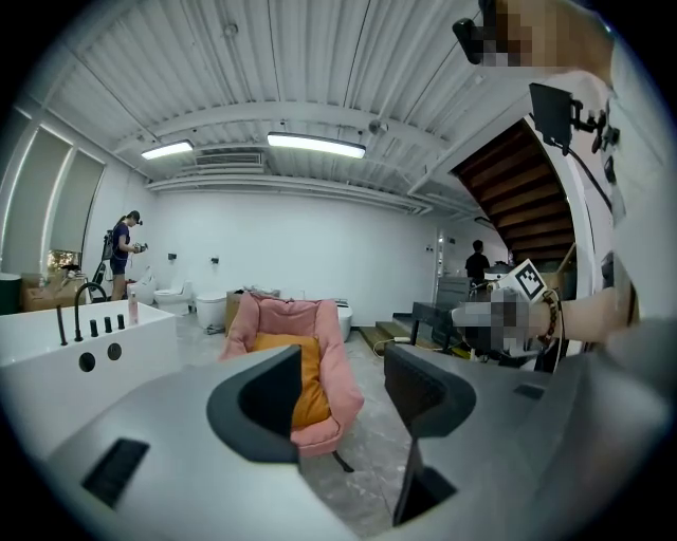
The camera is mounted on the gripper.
How far is the pillow at x=310, y=389 located from the point at x=201, y=272 (metres)? Roughly is fine.
3.2 m

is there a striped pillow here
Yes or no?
no

Estimate how far the point at x=355, y=226 lies from the point at x=405, y=193 in the physical scene. (in metres) Roughly is fine.
1.1 m

